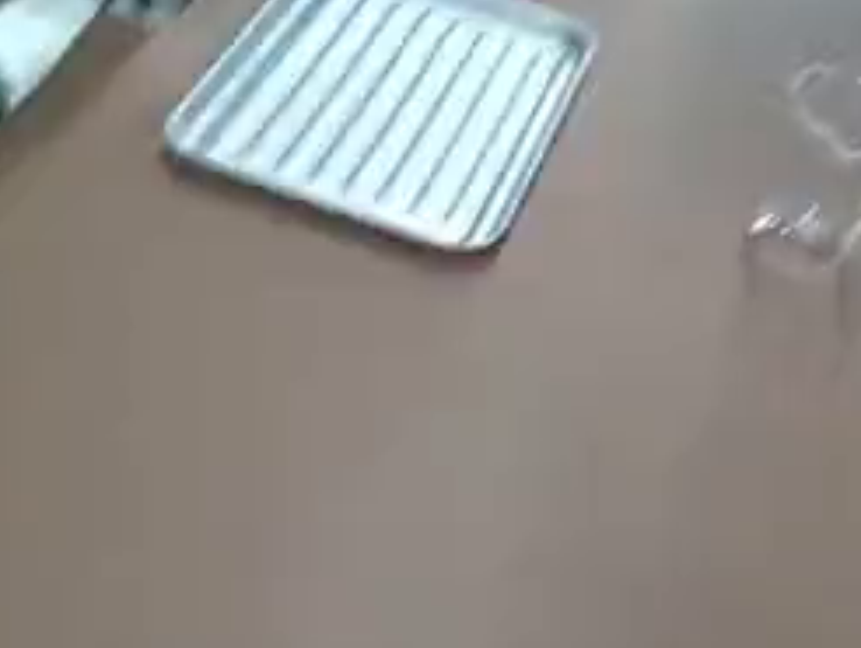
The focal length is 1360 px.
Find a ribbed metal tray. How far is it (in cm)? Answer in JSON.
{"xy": [397, 96], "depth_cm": 83.4}
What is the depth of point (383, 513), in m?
0.63
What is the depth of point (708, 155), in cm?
87.0
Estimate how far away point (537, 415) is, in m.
0.69
